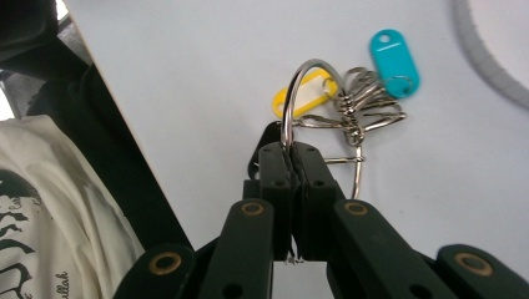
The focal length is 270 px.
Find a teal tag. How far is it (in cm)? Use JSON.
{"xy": [389, 52], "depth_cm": 17.7}
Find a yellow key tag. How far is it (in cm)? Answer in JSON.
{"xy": [311, 96], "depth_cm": 19.2}
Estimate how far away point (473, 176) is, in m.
0.167
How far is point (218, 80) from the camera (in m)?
0.210
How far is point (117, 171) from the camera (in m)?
0.320
